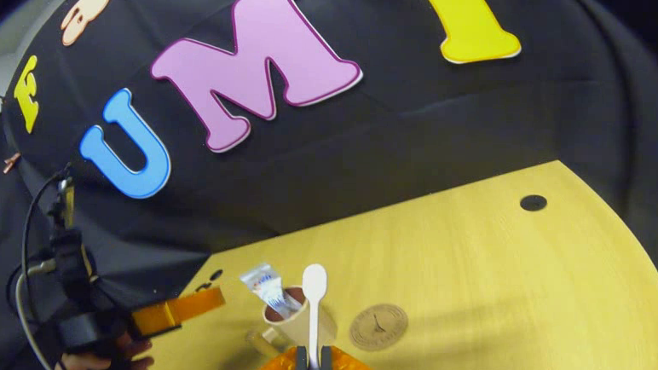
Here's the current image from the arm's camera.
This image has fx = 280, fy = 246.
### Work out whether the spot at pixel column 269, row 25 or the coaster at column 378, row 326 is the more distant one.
the spot at pixel column 269, row 25

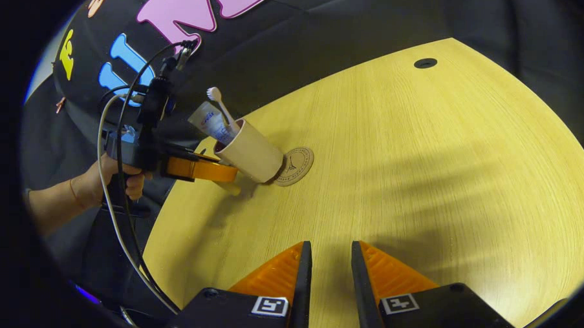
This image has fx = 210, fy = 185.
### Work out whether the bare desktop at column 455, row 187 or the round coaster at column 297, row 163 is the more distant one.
the round coaster

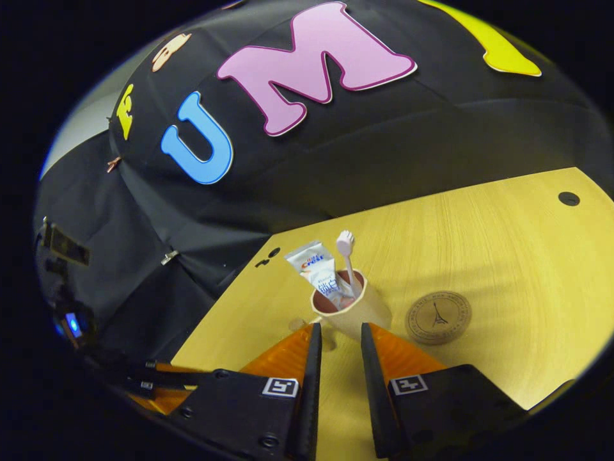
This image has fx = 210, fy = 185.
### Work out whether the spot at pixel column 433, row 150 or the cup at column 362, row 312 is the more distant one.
the spot at pixel column 433, row 150

